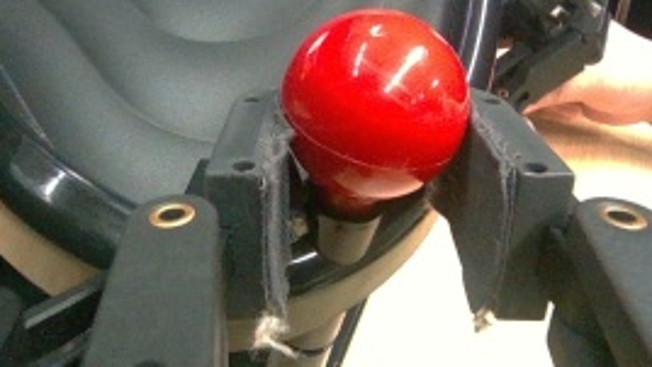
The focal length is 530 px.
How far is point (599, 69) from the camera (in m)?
0.312
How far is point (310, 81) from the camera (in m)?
0.089
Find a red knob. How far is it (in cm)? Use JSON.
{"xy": [378, 108], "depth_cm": 8.4}
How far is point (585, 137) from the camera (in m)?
0.383
